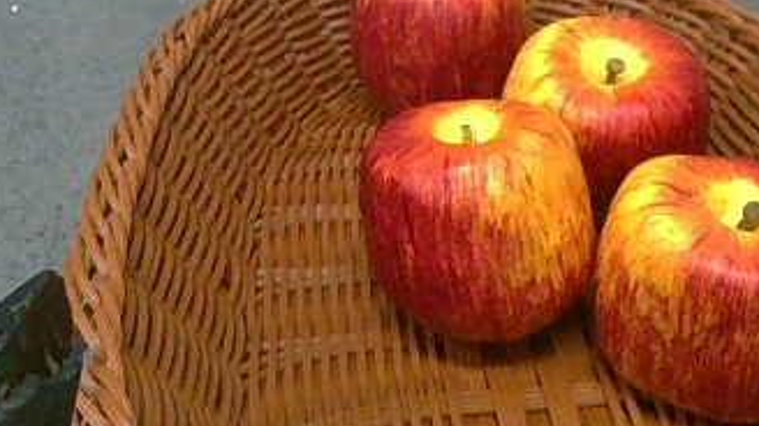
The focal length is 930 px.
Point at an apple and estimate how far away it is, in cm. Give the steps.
Location: (473, 214)
Edges: (456, 100), (500, 341)
Apparent span = √((500 - 456)² + (341 - 100)²) = 245 px
Physical span ≈ 7.1 cm
Distance from the camera = focal length × physical span / apparent span = 930 × 7.1 / 245 = 27.0 cm
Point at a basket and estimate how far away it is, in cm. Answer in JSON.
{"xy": [116, 214], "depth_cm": 24.3}
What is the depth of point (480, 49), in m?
0.343
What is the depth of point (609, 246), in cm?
25.2
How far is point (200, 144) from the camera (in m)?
0.316
